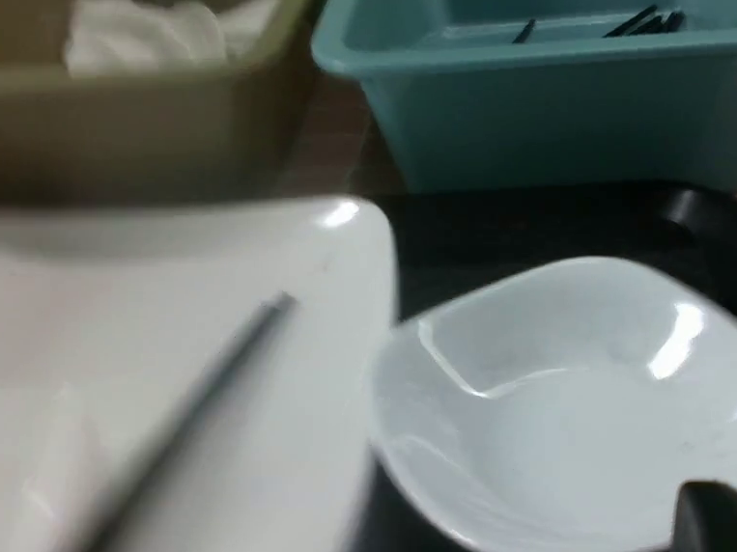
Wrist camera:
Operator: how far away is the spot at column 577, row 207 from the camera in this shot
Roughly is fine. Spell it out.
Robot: Thirty-nine centimetres.
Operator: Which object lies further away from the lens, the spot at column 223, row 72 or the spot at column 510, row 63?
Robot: The spot at column 223, row 72.
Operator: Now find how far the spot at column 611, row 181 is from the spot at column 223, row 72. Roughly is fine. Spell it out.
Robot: Eighteen centimetres.
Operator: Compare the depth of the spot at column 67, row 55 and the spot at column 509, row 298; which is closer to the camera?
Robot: The spot at column 509, row 298.
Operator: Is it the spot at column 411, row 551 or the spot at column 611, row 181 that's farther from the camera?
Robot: The spot at column 611, row 181.
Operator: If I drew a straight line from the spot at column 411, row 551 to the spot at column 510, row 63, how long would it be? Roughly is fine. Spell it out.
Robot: Nineteen centimetres.
